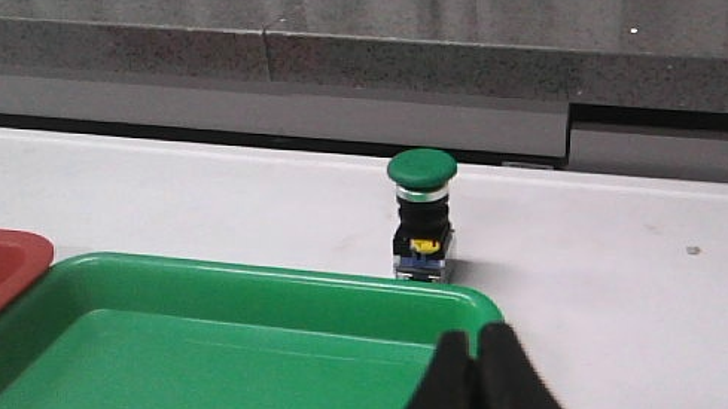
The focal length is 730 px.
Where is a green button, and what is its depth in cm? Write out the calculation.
Position in the image: (419, 170)
Endpoints: (387, 170), (456, 170)
Apparent size = 456 - 387 = 69 px
True size ≈ 3.7 cm
Depth = focal length × true size / apparent size = 730 × 3.7 / 69 = 39.1 cm
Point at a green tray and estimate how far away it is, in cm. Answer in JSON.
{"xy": [191, 405], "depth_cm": 34.6}
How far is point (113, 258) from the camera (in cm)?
40.7
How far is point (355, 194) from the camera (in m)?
0.525
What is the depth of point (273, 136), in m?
0.596
